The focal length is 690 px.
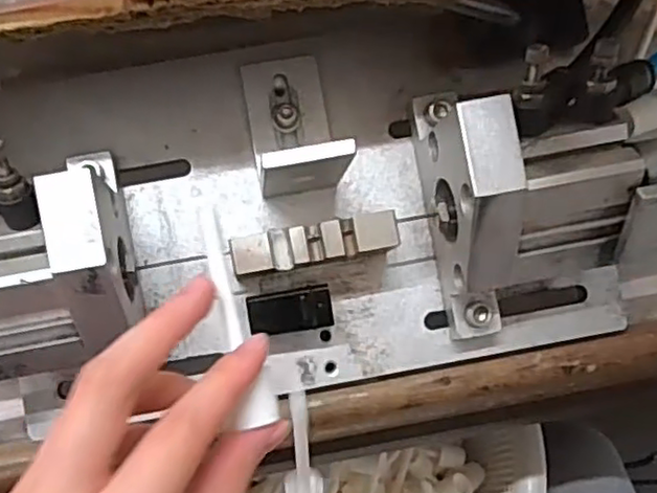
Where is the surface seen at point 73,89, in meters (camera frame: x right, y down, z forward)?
(-0.118, -0.072, 0.318)

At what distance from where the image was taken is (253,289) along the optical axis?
0.315 meters

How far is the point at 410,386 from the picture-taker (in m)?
0.321

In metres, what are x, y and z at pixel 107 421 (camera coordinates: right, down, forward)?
(-0.065, 0.051, 0.196)

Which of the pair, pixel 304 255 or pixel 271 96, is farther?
pixel 271 96

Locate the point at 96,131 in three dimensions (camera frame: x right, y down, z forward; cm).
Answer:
(-10.6, -5.2, 31.5)

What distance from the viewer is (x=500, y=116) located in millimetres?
264

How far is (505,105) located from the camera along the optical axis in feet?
0.866

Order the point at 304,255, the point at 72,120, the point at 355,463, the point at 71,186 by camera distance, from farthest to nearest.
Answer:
1. the point at 355,463
2. the point at 72,120
3. the point at 304,255
4. the point at 71,186

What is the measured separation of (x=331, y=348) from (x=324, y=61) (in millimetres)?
134

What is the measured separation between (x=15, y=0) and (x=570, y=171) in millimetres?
205

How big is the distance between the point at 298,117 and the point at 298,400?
127 mm

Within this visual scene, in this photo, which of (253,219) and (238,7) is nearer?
(238,7)

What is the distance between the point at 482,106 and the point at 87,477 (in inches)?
7.36

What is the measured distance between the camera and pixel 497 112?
0.264m

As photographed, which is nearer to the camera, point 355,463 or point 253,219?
point 253,219

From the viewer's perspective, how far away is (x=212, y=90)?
12.77 inches

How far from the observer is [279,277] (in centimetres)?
31.8

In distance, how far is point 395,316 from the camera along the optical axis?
0.321 meters

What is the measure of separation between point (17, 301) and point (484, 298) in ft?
0.639

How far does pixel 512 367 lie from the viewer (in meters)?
0.328

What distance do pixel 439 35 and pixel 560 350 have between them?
0.157 meters

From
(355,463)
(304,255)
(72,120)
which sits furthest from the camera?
(355,463)
